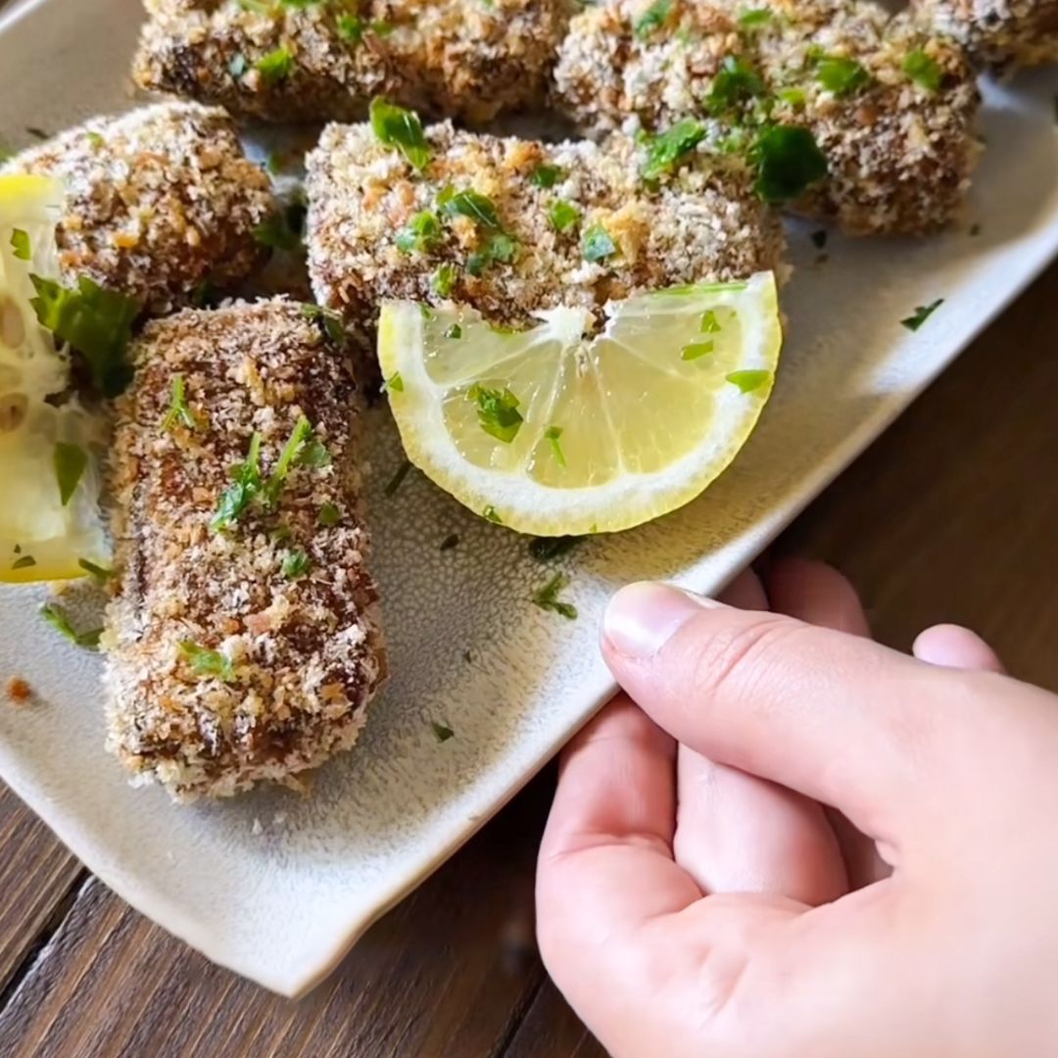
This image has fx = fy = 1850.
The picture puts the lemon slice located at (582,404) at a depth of twenty-eight centimetres.
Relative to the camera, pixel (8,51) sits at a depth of thirty-one centimetres.
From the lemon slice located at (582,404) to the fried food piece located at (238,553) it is six centimetres.
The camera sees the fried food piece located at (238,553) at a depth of twenty-seven centimetres.
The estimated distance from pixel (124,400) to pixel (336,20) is seven centimetres.
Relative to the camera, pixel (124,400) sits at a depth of twenty-eight centimetres.
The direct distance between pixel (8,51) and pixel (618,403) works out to twelve centimetres.
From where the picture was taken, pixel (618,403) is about twenty-eight centimetres away.
